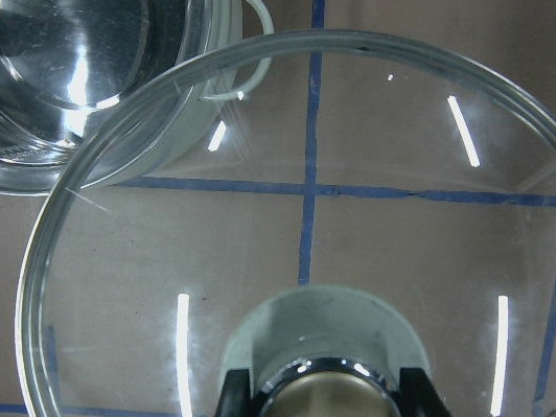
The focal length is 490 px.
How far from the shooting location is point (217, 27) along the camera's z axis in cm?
29.5

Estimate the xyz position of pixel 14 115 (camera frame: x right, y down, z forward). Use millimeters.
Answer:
(-211, -74, 395)

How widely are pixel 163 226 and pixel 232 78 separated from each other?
17.4cm

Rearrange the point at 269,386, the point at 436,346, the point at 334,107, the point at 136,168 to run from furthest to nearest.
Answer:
the point at 436,346
the point at 334,107
the point at 136,168
the point at 269,386

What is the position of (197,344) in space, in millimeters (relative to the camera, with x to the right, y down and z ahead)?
(-78, 132, 470)

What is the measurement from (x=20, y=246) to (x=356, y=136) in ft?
1.074

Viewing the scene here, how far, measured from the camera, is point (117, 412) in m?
0.483

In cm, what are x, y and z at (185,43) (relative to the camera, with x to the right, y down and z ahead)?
(-5.5, -9.9, 29.5)

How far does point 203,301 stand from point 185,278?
2.8 centimetres

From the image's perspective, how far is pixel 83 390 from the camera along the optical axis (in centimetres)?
48.2

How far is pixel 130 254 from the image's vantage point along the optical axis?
45.6 cm

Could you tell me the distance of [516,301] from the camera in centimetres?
44.7

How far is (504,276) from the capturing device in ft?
1.453

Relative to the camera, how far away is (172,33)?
38.3 centimetres

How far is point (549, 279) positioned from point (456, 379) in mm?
129

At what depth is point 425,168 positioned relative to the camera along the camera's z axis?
0.428m

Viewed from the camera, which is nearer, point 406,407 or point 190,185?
point 406,407

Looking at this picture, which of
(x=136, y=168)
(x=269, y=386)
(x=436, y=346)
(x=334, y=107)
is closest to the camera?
(x=269, y=386)

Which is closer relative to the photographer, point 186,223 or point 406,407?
point 406,407

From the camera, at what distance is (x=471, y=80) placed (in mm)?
186

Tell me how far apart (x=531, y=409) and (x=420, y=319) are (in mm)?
147

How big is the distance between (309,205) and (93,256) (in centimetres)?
20.8
